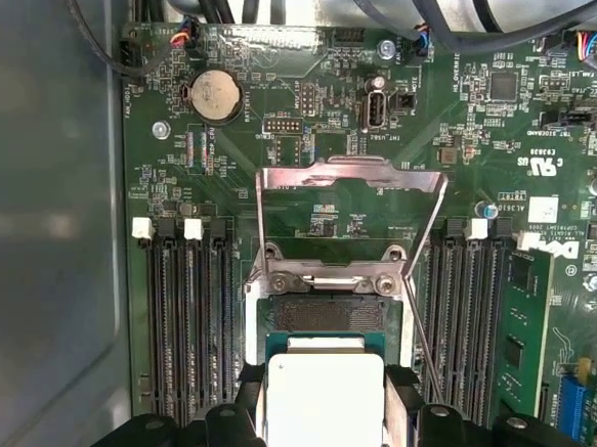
- Which is farther away in this picture, the socket at (318, 313) or the cpu at (324, 416)?
- the socket
- Checking: how far is pixel (487, 107) from my camera right now? (in m)
- ~0.175 m
- Which of these two is further from the camera: pixel (52, 278), pixel (239, 441)?
- pixel (52, 278)
- Estimate depth: pixel (85, 427). (in m)
- ~0.152 m
- From the camera, how far is pixel (407, 267)? (in m)
- ~0.168 m
